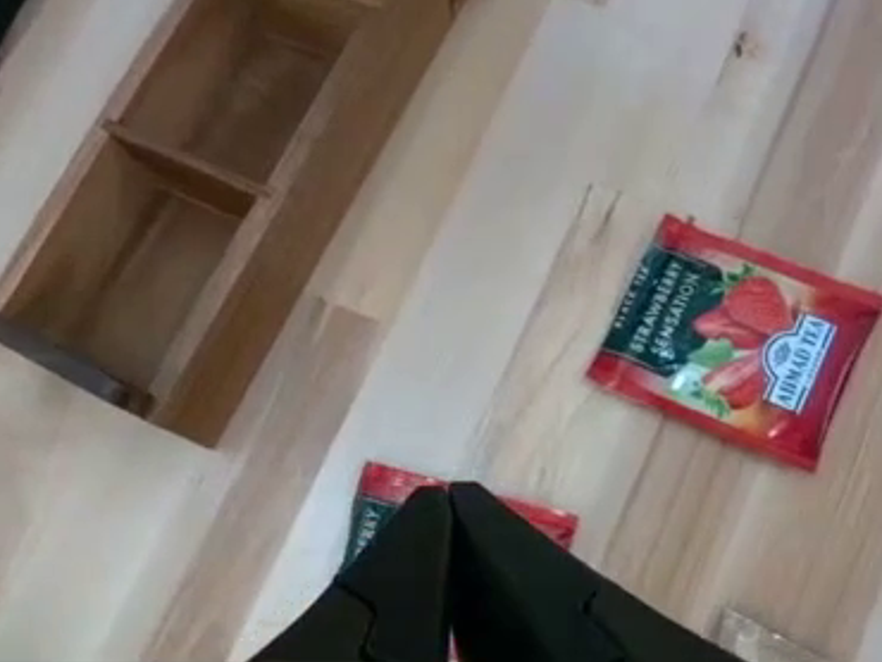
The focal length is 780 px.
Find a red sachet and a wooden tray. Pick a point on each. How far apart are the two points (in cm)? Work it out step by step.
Red sachet: pixel (740, 332), depth: about 25.4 cm
Wooden tray: pixel (194, 213), depth: about 30.1 cm
Gap across the image: about 19.8 cm
Depth gap = 30.1 - 25.4 = 4.7 cm
Distance = sqrt(gap across the image^2 + depth gap^2) = sqrt(19.8^2 + 4.7^2) = 20.4 cm
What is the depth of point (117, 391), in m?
0.227
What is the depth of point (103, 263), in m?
0.292
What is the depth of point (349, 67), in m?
0.255
